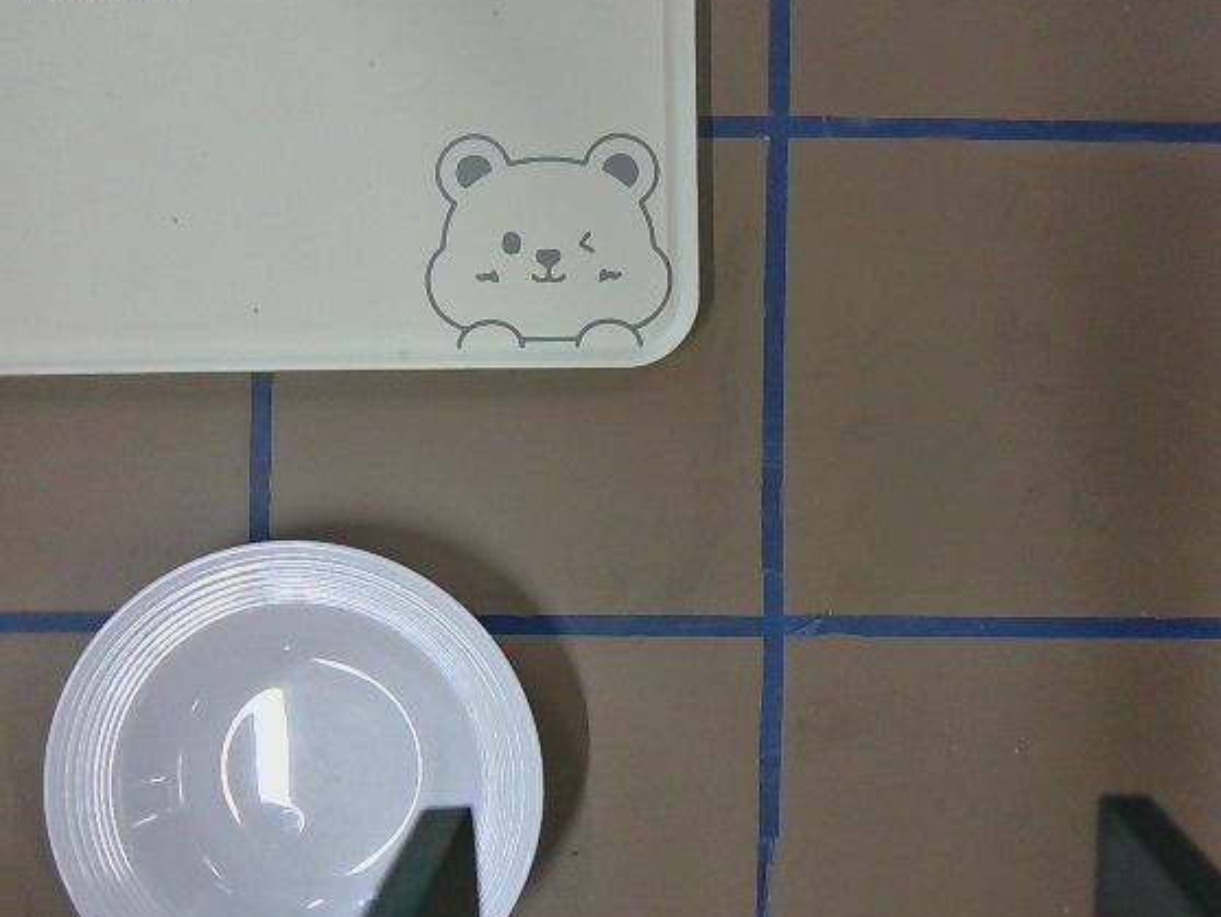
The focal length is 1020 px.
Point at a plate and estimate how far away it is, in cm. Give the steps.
Pixel: (283, 778)
Edges: (45, 792), (532, 721)
Size in pixels = √((532 - 45)² + (792 - 721)²) = 492 px
Physical size ≈ 22.2 cm
Depth = focal length · physical size / size in pixels = 1020 · 22.2 / 492 = 46.0 cm
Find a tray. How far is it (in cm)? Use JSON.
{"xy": [327, 149], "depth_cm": 48.3}
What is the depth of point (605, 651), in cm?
49.1
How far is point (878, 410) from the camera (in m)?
0.491
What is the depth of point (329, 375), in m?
0.487
